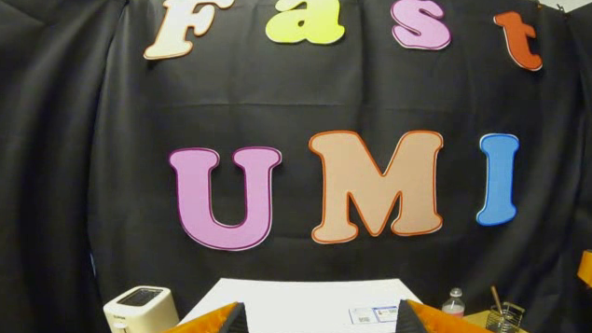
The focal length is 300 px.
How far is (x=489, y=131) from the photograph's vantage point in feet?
2.284

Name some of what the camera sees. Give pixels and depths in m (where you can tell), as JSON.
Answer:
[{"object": "small white appliance", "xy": [140, 312], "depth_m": 0.514}, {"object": "little bottle", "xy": [455, 302], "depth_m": 0.557}, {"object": "glass holder", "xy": [505, 318]}]

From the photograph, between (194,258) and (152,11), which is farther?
(152,11)

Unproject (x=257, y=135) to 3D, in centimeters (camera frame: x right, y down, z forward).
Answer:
(-9.6, -8.7, 73.9)

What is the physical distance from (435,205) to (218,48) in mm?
776

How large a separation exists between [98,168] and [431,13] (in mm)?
1152

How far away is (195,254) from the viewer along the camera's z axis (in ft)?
2.389

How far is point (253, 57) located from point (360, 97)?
0.322 m

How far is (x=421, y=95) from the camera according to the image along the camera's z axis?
719 mm

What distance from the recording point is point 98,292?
2.256 ft

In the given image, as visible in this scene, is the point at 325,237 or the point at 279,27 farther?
the point at 279,27

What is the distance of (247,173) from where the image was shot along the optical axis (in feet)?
2.373

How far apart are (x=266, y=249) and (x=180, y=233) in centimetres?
23.9

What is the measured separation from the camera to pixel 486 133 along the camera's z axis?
69.6 cm

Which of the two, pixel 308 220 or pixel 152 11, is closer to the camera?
pixel 308 220

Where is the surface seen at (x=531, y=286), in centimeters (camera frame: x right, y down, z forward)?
(77.3, 45.4, 67.9)

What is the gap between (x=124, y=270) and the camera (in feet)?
2.389

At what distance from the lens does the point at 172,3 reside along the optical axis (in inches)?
32.63
